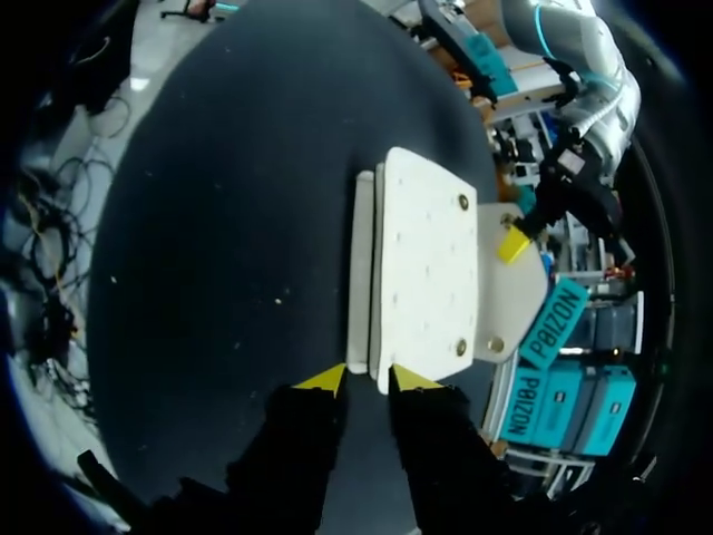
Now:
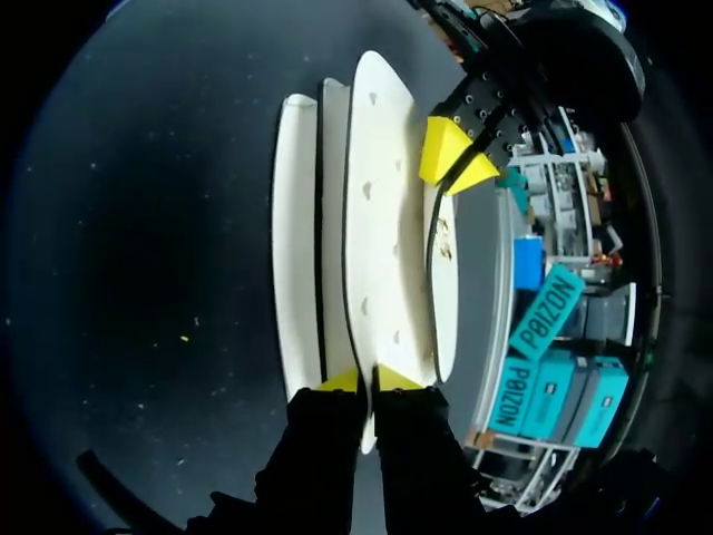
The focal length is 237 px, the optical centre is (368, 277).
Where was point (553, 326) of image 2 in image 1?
[560, 335]
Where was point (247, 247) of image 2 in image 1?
[320, 249]
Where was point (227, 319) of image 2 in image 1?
[306, 291]
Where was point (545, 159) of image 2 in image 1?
hidden
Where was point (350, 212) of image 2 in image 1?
[384, 230]
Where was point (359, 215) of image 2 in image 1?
[388, 232]
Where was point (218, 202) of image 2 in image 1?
[303, 221]
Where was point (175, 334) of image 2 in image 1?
[272, 298]
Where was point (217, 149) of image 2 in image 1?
[300, 188]
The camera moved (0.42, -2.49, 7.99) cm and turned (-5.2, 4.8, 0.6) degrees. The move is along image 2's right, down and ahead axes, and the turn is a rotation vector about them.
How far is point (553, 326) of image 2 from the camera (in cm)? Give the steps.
Same point in image 1: (560, 335)
Lens distortion: too large to triangulate
Estimated depth ~ 63.9 cm
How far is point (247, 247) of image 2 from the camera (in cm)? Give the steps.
Same point in image 1: (320, 249)
Lens distortion: too large to triangulate
Estimated depth ~ 10.8 cm
